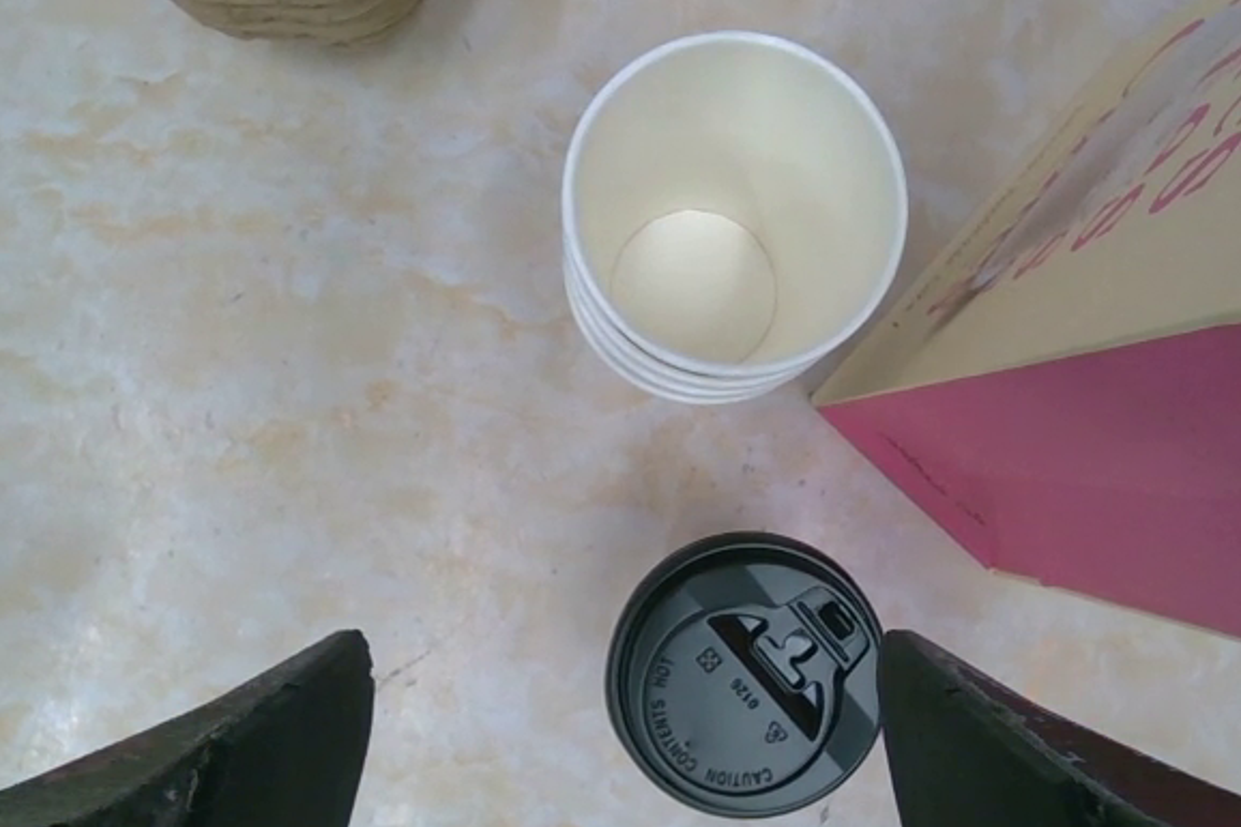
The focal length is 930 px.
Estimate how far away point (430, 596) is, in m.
0.397
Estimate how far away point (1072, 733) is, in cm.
9.9
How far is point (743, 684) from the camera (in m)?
0.285
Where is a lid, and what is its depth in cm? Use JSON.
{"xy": [739, 677], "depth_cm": 28.5}
